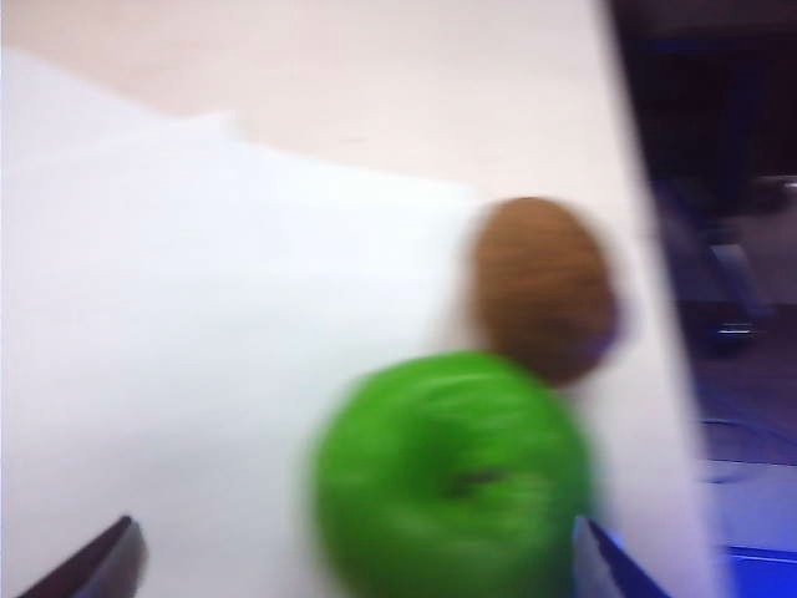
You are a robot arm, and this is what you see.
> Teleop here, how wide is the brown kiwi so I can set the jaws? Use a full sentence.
The breadth of the brown kiwi is about 4.2 centimetres.
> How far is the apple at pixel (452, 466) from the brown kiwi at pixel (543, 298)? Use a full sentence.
From the apple at pixel (452, 466) to the brown kiwi at pixel (543, 298) it is 5.9 centimetres.
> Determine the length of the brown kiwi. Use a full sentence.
At full length, the brown kiwi measures close to 6.3 centimetres.
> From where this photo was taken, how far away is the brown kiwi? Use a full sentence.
The range from the camera to the brown kiwi is 16.7 centimetres.
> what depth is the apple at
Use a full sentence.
The apple lies at roughly 13.4 centimetres from the camera.
